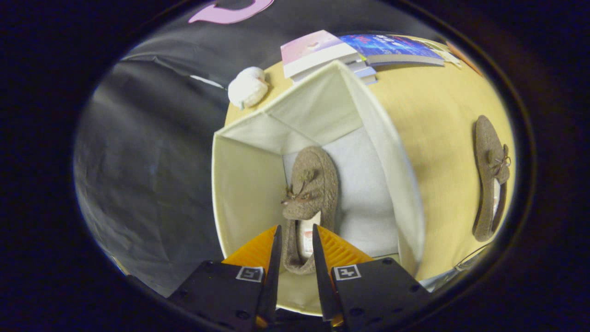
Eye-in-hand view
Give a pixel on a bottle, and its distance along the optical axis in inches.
not in view
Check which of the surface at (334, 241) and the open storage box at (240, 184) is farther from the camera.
the open storage box at (240, 184)
